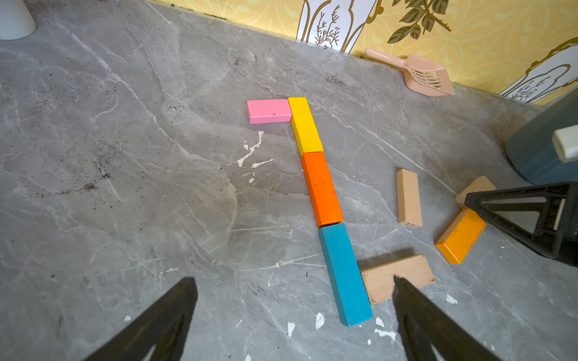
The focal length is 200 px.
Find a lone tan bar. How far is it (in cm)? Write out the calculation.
Location: (407, 198)
Endpoints: (407, 170), (410, 226)
Apparent size = sqrt((410 - 407)^2 + (226 - 170)^2) = 56 px
True size: about 7.7 cm
Distance = focal length * true size / apparent size = 200 * 7.7 / 56 = 27.5 cm
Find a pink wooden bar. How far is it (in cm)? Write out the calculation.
Location: (269, 110)
Endpoints: (248, 112), (290, 109)
Apparent size = sqrt((290 - 248)^2 + (112 - 109)^2) = 42 px
True size: about 6.0 cm
Distance = focal length * true size / apparent size = 200 * 6.0 / 42 = 28.6 cm
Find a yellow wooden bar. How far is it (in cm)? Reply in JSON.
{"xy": [305, 125], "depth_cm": 28.5}
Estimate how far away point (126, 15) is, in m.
0.315
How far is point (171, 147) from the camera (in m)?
0.240
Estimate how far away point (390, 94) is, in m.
0.389
